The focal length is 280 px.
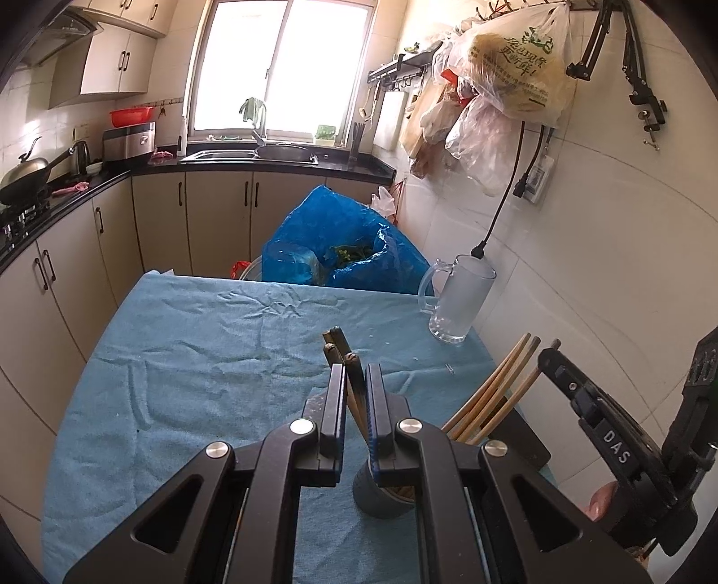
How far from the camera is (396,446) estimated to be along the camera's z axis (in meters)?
0.072

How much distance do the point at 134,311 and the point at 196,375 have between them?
19.8cm

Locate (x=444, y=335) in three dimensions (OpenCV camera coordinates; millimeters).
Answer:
(165, 65, 501)

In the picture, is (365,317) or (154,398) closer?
(154,398)

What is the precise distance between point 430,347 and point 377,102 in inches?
62.23

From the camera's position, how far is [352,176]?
1.300 m

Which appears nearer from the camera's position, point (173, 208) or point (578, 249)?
point (578, 249)

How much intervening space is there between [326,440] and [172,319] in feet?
1.426

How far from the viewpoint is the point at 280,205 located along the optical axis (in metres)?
1.322

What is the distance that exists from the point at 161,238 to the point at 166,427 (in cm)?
143.5

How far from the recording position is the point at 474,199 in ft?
2.342

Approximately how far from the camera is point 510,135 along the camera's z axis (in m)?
0.500

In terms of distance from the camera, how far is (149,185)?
1056mm

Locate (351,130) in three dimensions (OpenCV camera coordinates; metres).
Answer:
(-0.034, -1.133, 1.595)

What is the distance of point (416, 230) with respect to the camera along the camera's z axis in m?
1.082

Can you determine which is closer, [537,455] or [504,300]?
[537,455]

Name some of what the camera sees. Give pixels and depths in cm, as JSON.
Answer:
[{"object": "blue cloth", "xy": [202, 360], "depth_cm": 34.7}, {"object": "blue plastic bag", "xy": [341, 243], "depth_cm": 80.6}, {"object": "grey utensil cup", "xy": [377, 497], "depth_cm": 19.9}]

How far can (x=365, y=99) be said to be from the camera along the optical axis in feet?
4.814
